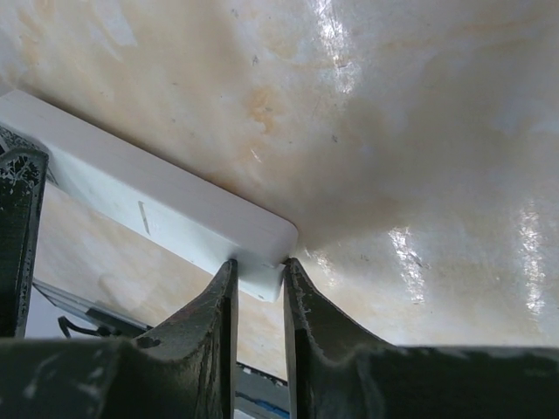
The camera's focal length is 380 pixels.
Of the surface at (365, 68) and the surface at (199, 222), the camera is farther from the surface at (199, 222).
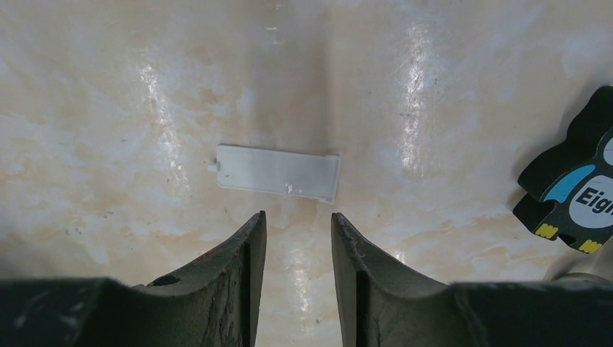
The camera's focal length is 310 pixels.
Of the surface at (69, 150) and the surface at (327, 298), the camera is farther from the surface at (327, 298).
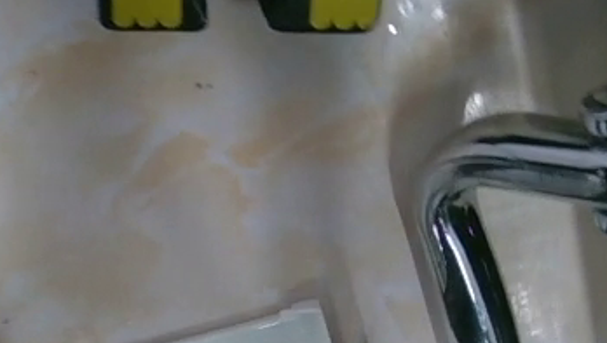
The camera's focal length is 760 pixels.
Of the surface at (353, 75) and the surface at (363, 20), the camera is farther from the surface at (353, 75).
